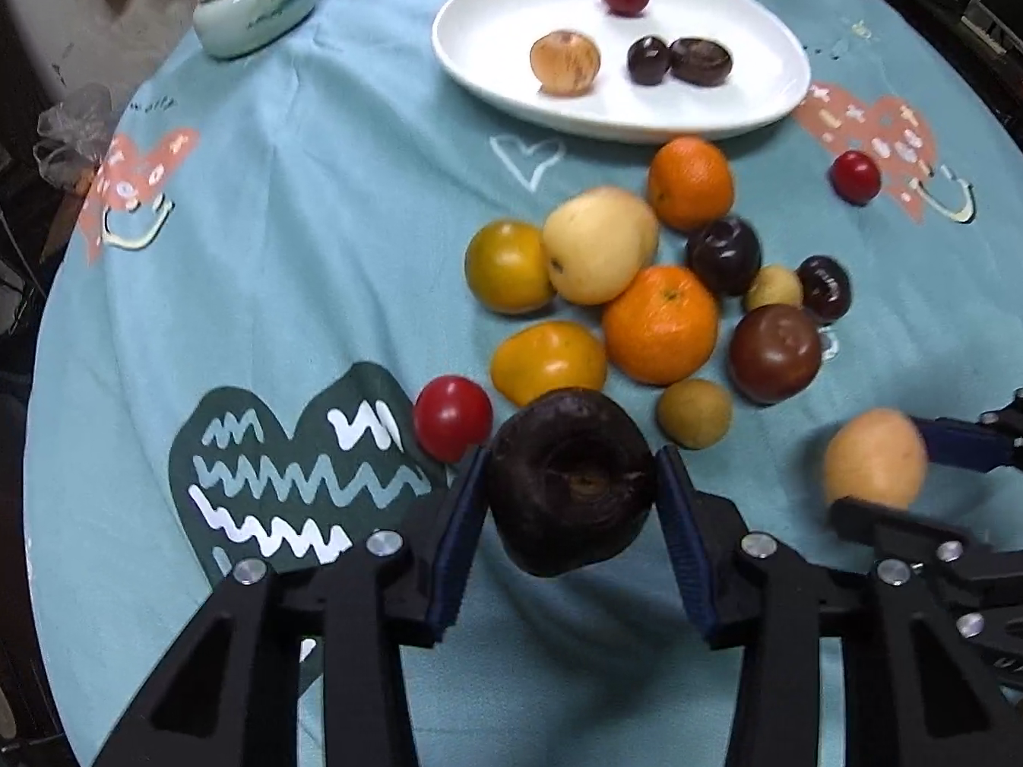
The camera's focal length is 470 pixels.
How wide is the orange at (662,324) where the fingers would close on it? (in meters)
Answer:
roughly 0.045 m
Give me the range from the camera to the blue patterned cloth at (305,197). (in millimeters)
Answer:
roughly 223 mm
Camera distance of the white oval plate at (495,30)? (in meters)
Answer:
roughly 0.282 m
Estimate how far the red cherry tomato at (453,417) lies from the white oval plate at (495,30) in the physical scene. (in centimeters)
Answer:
roughly 27.8 cm
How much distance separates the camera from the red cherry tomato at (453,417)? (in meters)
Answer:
roughly 0.159 m
